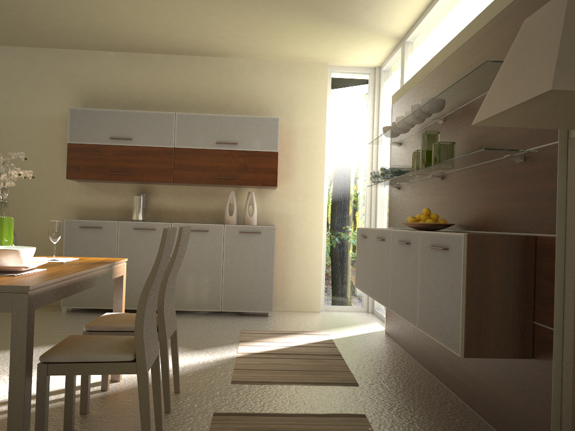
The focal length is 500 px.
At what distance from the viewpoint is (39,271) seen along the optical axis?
2.36 metres

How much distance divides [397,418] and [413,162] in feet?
5.59

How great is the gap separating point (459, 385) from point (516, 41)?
2.18 metres

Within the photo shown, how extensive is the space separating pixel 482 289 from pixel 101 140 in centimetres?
449

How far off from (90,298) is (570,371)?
4.95 m

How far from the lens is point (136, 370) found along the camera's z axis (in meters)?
2.13

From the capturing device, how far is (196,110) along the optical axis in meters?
5.88

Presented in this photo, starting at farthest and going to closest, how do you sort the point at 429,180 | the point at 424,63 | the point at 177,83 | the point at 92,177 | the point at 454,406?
the point at 177,83 → the point at 92,177 → the point at 424,63 → the point at 429,180 → the point at 454,406

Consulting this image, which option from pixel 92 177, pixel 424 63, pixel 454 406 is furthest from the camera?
pixel 92 177

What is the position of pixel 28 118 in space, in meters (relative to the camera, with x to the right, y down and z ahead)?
(-2.99, -1.13, 5.76)

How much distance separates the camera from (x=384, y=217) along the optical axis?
5.71m

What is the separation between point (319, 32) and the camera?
16.5 feet

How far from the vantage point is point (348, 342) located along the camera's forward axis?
448 cm

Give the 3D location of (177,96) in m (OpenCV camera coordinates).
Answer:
(-1.29, -1.40, 5.87)

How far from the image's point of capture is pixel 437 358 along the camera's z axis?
3.49 metres

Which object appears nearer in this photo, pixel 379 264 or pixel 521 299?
pixel 521 299

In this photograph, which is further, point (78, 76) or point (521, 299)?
point (78, 76)

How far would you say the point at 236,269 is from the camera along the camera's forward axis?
554cm

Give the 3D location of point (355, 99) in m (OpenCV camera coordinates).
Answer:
(0.83, -1.42, 6.11)

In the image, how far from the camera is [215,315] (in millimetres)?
5571

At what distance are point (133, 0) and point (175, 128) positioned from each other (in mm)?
1443

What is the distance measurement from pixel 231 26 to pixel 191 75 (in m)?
1.11

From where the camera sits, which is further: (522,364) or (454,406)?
(454,406)
